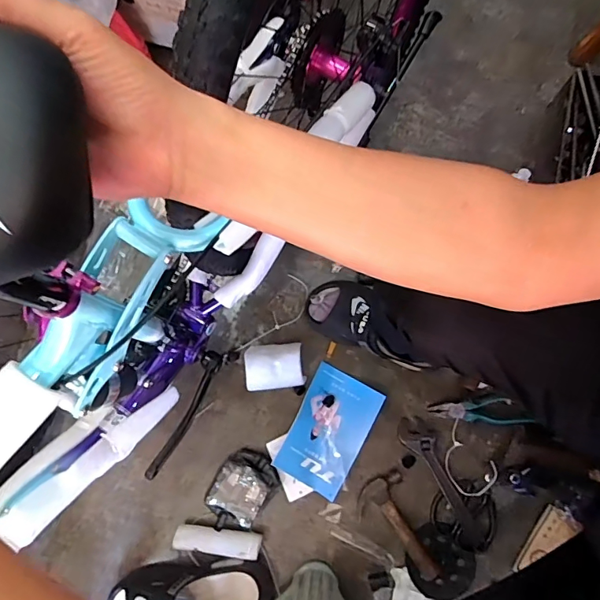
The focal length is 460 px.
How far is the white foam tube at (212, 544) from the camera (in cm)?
79.7
